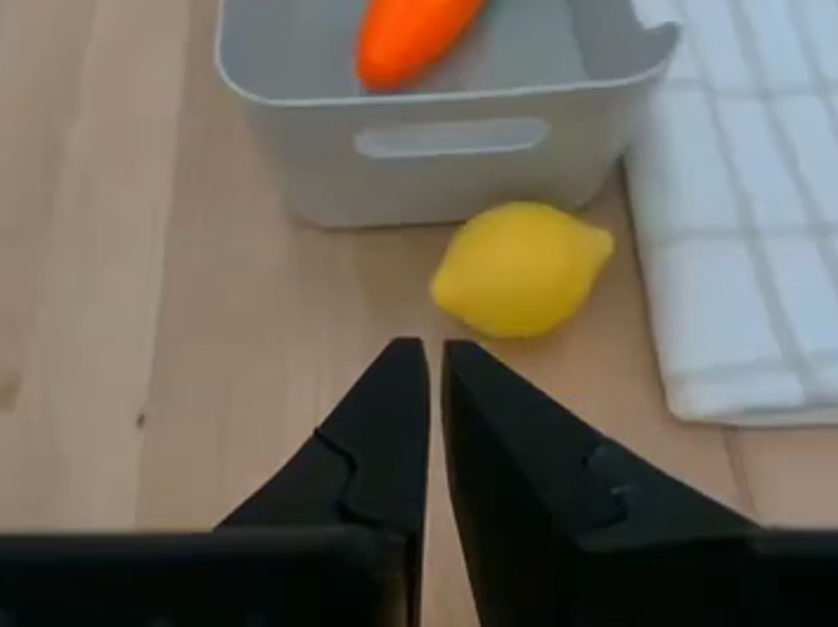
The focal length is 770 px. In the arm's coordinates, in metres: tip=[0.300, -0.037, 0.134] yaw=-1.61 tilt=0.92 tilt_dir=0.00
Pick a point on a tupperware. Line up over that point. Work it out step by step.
Tupperware: at (422, 110)
Going straight down, the gripper lands at: (428, 563)
Offset right in the picture ≈ 0.002 m
Offset up in the picture ≈ 0.105 m
Picture right, in the arm's axes = (cos(yaw), sin(yaw)) = (cos(-1.61), sin(-1.61)) = (-0.039, -0.999)
Picture up, in the arm's axes = (-sin(yaw), cos(yaw)) = (0.999, -0.039)
Move = offset right × picture right + offset up × picture up = 0.002 × (-0.039, -0.999) + 0.105 × (0.999, -0.039) = (0.105, -0.006) m
New position = tip + move = (0.300, -0.037) + (0.105, -0.006) = (0.405, -0.043) m
Length of the move = √(0.105² + (-0.006)²) = 0.105 m
Lined up before moving (within 0.02 m)? 0.105 ≥ 0.02, so no
